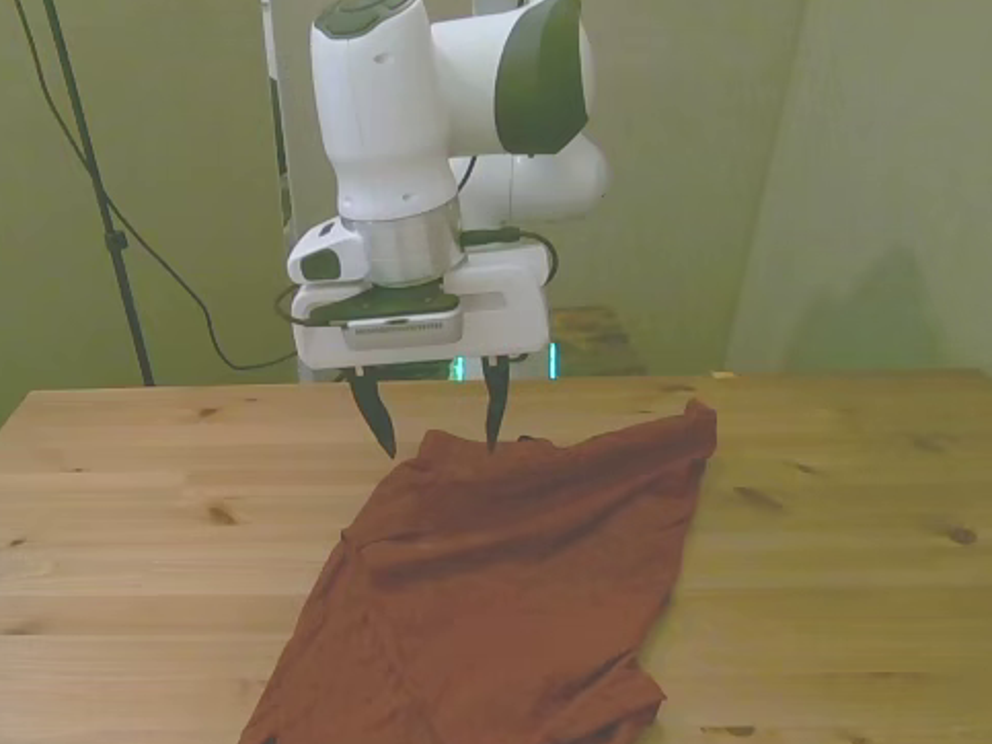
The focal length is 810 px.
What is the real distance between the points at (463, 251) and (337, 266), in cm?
9.2
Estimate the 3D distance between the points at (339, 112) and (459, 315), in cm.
17.1
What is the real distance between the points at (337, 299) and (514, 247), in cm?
13.7
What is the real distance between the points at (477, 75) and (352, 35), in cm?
10.4
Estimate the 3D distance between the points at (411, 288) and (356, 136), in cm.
11.6
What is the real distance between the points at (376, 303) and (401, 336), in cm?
3.2
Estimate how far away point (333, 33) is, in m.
0.50
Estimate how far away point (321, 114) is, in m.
0.53
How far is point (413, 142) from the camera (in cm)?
52.4
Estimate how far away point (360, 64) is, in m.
0.50
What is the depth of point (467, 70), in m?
0.56
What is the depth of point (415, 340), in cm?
63.0
